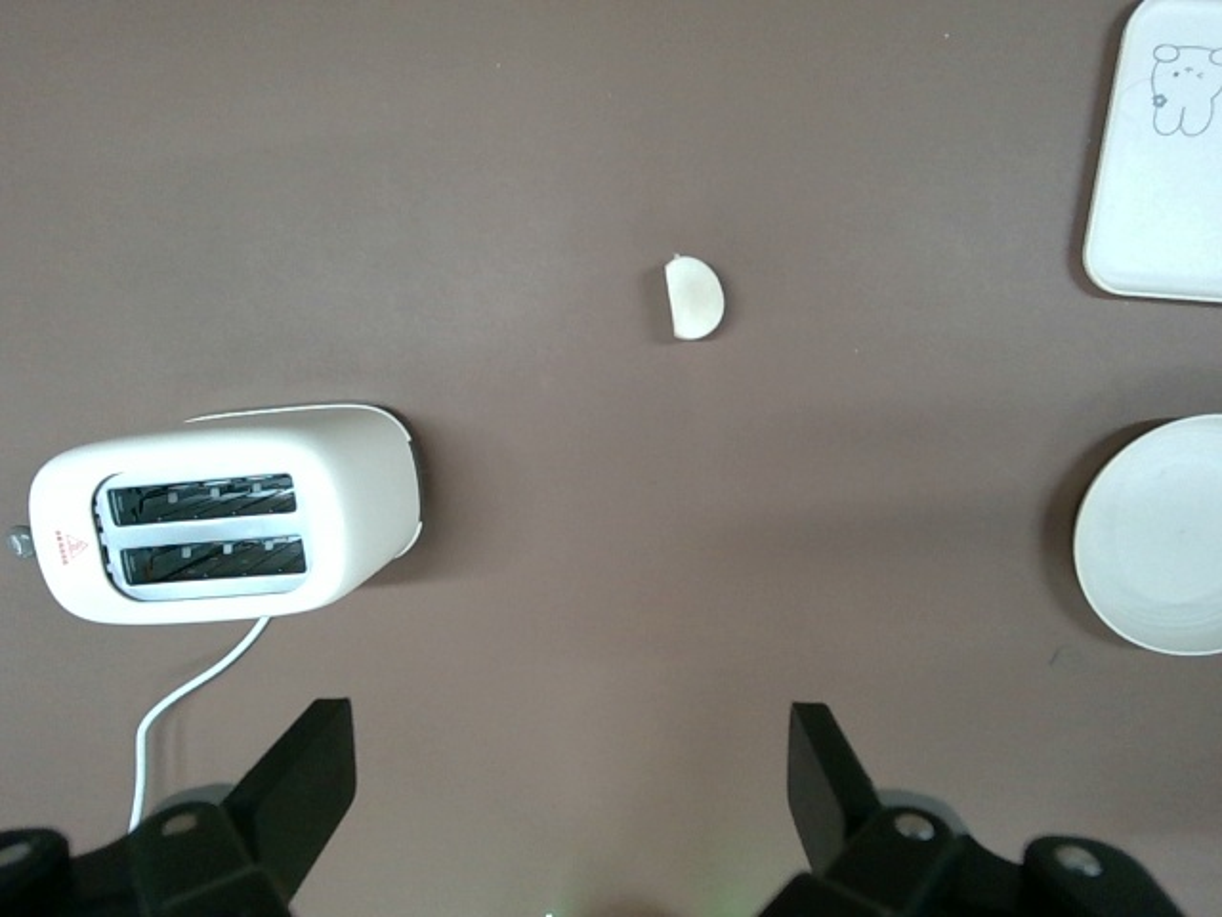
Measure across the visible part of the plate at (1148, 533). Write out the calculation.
Physical span: about 17.7 cm
Opposite edges: (1147, 434), (1147, 646)
Span in the image = 646 - 434 = 212 px
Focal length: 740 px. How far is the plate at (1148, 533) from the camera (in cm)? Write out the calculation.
Depth = focal length * physical span / span in the image = 740 * 17.7 / 212 = 61.8 cm
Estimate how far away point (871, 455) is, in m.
0.615
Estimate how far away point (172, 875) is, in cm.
9.3
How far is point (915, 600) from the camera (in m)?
0.633
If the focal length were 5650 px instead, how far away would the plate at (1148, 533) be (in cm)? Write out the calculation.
Depth = focal length * physical span / span in the image = 5650 * 17.7 / 212 = 471.7 cm
